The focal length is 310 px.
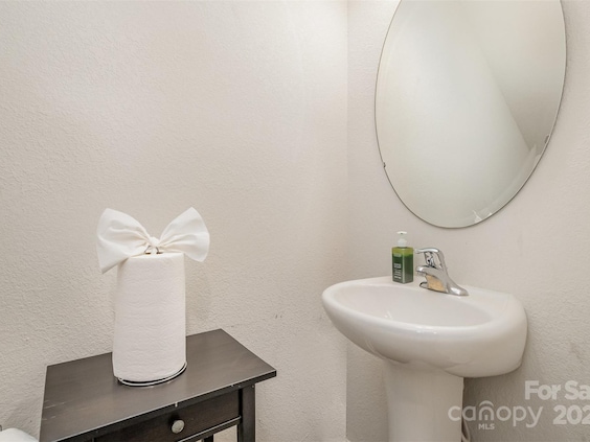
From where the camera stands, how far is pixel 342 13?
128cm

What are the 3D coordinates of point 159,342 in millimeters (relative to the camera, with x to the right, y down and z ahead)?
(-283, 253, 657)

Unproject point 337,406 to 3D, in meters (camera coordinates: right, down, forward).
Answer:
(0.18, 0.77, 1.29)

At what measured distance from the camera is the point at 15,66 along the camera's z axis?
2.38ft

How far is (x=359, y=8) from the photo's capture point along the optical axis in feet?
4.06

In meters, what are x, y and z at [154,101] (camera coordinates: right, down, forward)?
(-0.40, -0.34, 0.89)

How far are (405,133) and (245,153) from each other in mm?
556

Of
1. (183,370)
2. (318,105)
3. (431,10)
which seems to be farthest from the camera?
(318,105)

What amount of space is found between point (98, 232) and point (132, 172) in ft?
0.85

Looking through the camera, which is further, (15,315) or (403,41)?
(403,41)

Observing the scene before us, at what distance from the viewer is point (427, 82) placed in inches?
40.1

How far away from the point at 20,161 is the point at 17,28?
31 cm

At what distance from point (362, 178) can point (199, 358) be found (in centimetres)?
85

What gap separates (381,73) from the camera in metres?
1.14

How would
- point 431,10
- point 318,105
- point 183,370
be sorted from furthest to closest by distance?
point 318,105, point 431,10, point 183,370

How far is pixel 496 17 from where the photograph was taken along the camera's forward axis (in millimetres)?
859

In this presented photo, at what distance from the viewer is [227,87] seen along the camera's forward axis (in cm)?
101

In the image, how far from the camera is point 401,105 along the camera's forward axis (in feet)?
3.58

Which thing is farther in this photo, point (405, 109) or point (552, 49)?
point (405, 109)

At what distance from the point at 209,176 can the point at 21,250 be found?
0.49m

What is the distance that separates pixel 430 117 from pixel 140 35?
0.90 metres

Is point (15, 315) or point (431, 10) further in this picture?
point (431, 10)

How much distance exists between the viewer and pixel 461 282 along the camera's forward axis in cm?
95
